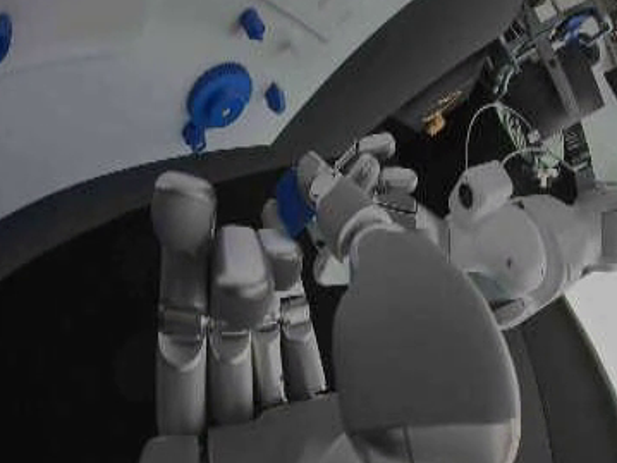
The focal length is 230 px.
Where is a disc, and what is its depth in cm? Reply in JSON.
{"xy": [220, 93], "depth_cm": 16.0}
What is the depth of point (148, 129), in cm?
14.8
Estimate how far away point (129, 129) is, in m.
0.13
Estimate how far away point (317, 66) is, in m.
0.23
